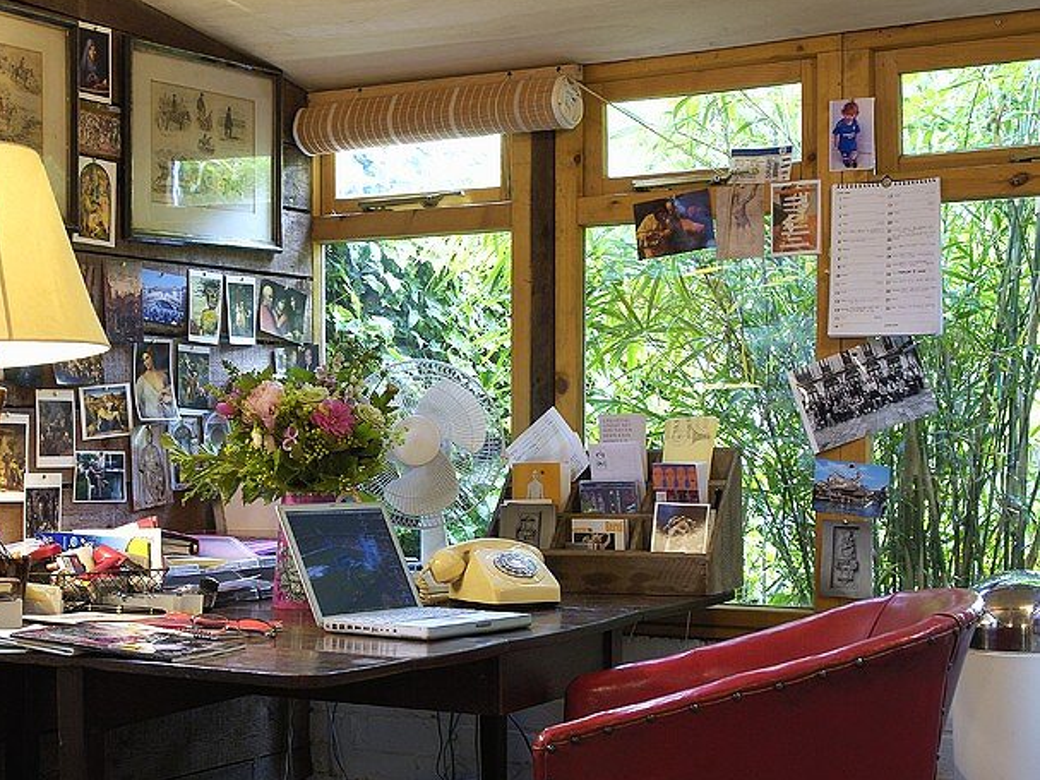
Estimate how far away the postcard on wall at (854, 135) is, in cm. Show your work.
Edge pixels: (850, 99), (852, 171)
Real size parallel to the image plane ~ 16.1 cm
Size in the image = sqrt((852 - 850)**2 + (171 - 99)**2) = 72 px
Focal length ~ 1680 px
Depth = focal length * real size / size in the image = 1680 * 16.1 / 72 = 375.7 cm
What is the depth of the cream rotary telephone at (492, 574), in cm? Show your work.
Edge pixels: (423, 573), (556, 578)
Real size parallel to the image plane ~ 26.4 cm
Size in the image = sqrt((556 - 423)**2 + (578 - 573)**2) = 133 px
Depth = focal length * real size / size in the image = 1680 * 26.4 / 133 = 333.5 cm
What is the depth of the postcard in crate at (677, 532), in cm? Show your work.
Edge pixels: (651, 529), (711, 529)
Real size parallel to the image plane ~ 13.1 cm
Size in the image = 711 - 651 = 60 px
Depth = focal length * real size / size in the image = 1680 * 13.1 / 60 = 366.8 cm
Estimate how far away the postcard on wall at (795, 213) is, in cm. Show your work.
Edge pixels: (796, 180), (795, 255)
Real size parallel to the image plane ~ 16.9 cm
Size in the image = sqrt((796 - 795)**2 + (255 - 180)**2) = 75 px
Depth = focal length * real size / size in the image = 1680 * 16.9 / 75 = 378.6 cm
